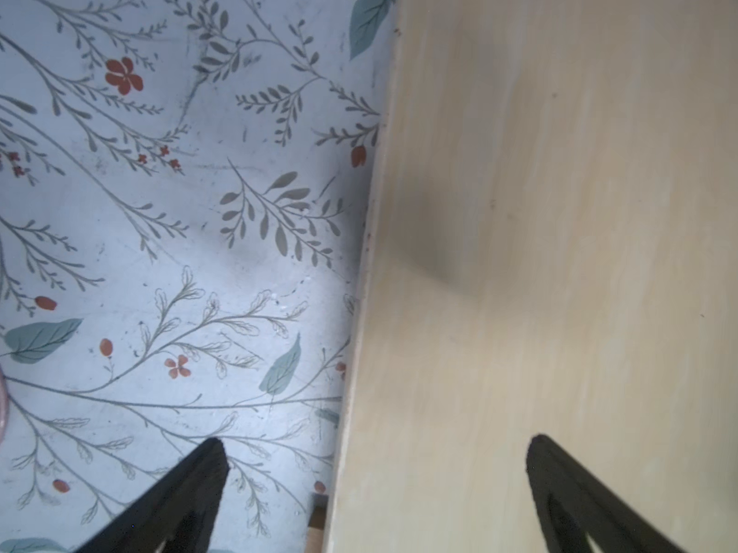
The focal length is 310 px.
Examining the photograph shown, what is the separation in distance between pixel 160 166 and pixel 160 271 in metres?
0.046

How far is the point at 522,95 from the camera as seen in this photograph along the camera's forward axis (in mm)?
126

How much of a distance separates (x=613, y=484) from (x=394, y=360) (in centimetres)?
14.0

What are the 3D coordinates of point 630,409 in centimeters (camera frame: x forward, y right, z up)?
(15.5, 13.3, -6.3)

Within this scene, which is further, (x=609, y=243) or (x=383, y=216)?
(x=609, y=243)

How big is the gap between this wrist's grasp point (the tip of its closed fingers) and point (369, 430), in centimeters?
2.9

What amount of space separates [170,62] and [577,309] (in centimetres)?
21.2

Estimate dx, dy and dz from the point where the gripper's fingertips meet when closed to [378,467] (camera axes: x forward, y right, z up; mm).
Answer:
(31, 2, -22)

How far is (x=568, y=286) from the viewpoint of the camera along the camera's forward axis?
0.456 ft

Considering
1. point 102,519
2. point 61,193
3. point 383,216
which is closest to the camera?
point 383,216

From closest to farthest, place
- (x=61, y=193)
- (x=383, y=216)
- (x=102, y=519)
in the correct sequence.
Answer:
(x=383, y=216) → (x=61, y=193) → (x=102, y=519)

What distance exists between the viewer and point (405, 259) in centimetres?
12.0

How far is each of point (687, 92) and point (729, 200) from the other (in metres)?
0.058

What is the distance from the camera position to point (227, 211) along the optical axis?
15.4cm

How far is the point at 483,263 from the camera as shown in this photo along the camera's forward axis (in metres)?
0.128

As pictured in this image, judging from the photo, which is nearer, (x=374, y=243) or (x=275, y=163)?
(x=374, y=243)

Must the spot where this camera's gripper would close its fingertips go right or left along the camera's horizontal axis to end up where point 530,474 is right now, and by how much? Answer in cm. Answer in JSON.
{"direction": "right", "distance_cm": 4.7}

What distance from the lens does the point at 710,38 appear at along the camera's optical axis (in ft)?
0.475

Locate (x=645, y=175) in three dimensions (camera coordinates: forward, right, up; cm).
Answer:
(14.3, 12.9, 4.4)

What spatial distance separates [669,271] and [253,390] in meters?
0.220

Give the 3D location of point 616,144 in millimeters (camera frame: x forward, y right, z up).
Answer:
(138, 112, 56)

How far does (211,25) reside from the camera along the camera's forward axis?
0.464 feet

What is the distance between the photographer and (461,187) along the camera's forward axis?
123mm

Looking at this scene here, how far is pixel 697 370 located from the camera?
162 mm

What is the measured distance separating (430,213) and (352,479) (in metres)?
0.104

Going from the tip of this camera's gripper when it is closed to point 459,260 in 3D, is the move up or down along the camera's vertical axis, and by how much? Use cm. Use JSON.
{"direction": "up", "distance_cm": 5.6}
